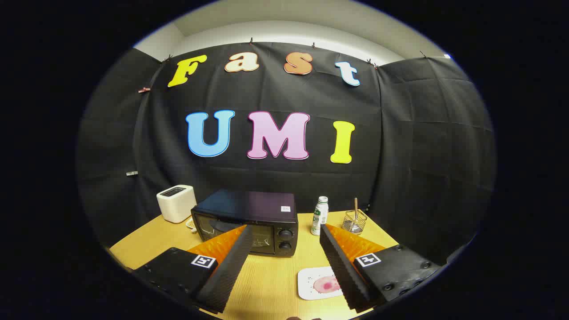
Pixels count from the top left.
(1) Work out how far the bottle at x=319, y=215 is from the camera's viewpoint. (in centimetres)
Solution: 53.8 centimetres
(2) Depth comparison between the spot at pixel x=285, y=241 and the spot at pixel x=288, y=209: which is farther?
Solution: the spot at pixel x=288, y=209
(3) Can you tell how far the spot at pixel x=391, y=93 is from the camera in centimetres?
Solution: 83.7 centimetres
(4) Depth to the spot at pixel x=213, y=240, please. (in centimetres)
Solution: 9.6 centimetres
(5) Let me know how far beyond the spot at pixel x=321, y=255 the spot at pixel x=169, y=151 sits along the viewing direction. (in centimetres)
Solution: 31.7 centimetres
(6) How far from the camera would you say the spot at pixel x=263, y=107 is in centimetres?
Solution: 78.5 centimetres
(7) Estimate the true distance between the bottle at x=319, y=215 and the spot at pixel x=263, y=107. (in centimetres)
Solution: 72.2 centimetres
